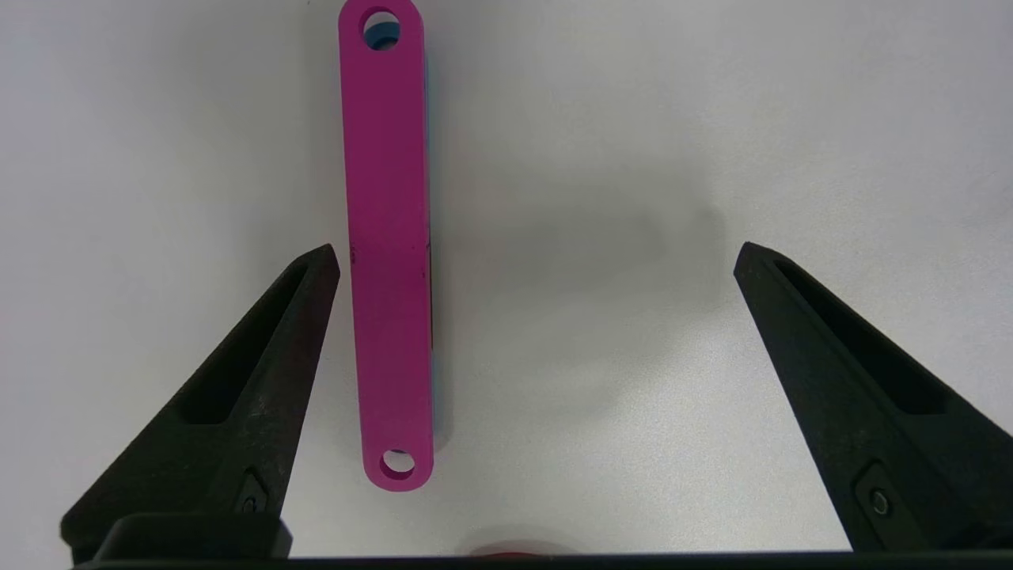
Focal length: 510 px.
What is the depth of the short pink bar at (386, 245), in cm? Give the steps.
Actual size ≈ 2.0 cm
Edges: (350, 247), (428, 243)
Size in pixels = √((428 - 350)² + (247 - 243)²) = 78 px
Depth = focal length · actual size / size in pixels = 510 · 2.0 / 78 = 13.1 cm
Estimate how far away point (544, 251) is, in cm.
14.2
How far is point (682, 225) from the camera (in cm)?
14.0
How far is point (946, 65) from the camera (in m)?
0.13
